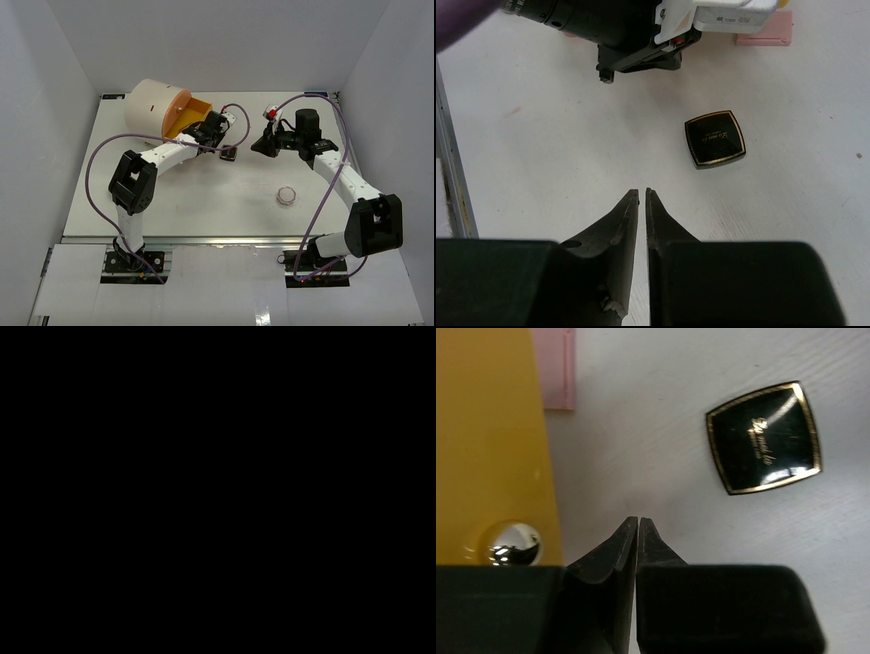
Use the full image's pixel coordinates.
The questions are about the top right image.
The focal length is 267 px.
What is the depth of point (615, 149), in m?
0.366
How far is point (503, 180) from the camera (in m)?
0.381
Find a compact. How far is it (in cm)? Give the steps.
Pixel: (714, 139)
Edge pixels: (689, 147), (740, 130)
Span in the image = sqrt((740 - 689)^2 + (147 - 130)^2) = 54 px
True span ≈ 6.6 cm
Depth = focal length * true span / span in the image = 267 * 6.6 / 54 = 32.6 cm
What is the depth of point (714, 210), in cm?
32.2
